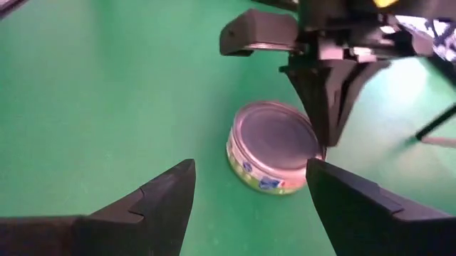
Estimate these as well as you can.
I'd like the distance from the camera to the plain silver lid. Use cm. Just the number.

18.8

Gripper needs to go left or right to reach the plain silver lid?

right

